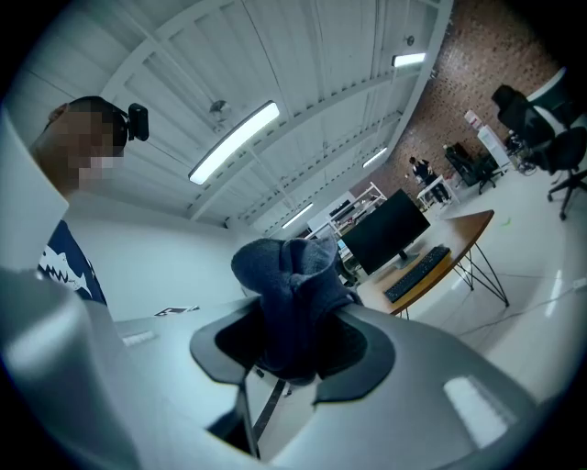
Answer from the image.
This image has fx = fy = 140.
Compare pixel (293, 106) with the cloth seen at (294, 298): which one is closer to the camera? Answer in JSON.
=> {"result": "cloth seen at (294, 298)"}
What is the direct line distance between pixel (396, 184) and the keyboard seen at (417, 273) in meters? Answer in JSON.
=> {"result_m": 5.16}
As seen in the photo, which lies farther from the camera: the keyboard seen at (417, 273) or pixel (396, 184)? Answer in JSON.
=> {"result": "pixel (396, 184)"}
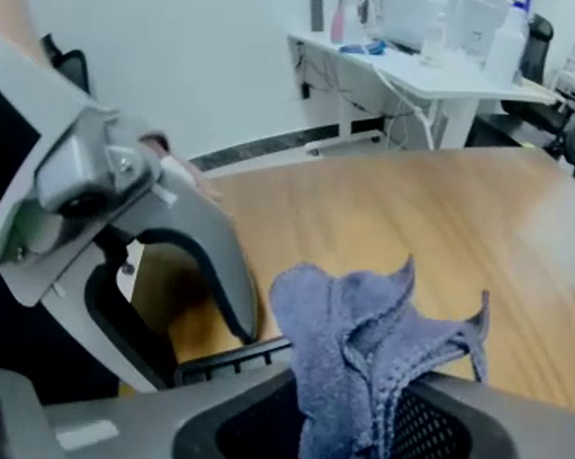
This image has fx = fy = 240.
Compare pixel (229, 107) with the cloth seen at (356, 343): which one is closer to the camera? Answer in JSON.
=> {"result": "cloth seen at (356, 343)"}
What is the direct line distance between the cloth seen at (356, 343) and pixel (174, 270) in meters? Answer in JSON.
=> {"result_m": 0.19}
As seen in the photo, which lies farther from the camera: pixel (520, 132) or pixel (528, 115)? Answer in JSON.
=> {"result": "pixel (528, 115)"}
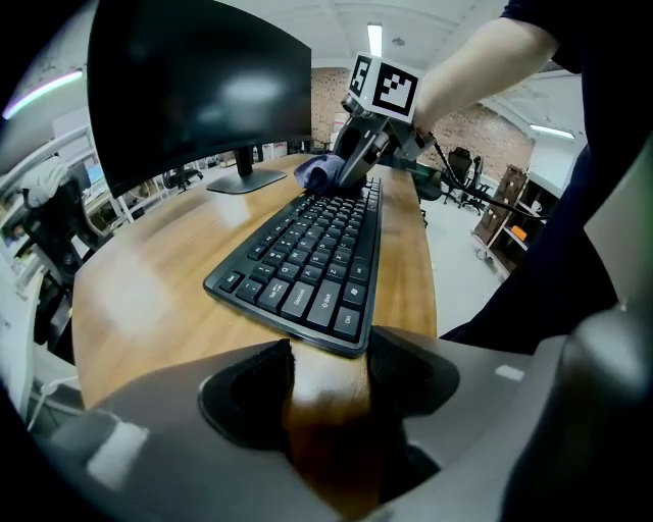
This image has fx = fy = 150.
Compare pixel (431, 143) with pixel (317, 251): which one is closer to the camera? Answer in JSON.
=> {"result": "pixel (317, 251)"}
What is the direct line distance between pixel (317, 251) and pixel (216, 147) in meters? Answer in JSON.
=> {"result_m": 0.32}
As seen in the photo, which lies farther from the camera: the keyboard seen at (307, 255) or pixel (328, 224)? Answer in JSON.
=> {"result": "pixel (328, 224)"}
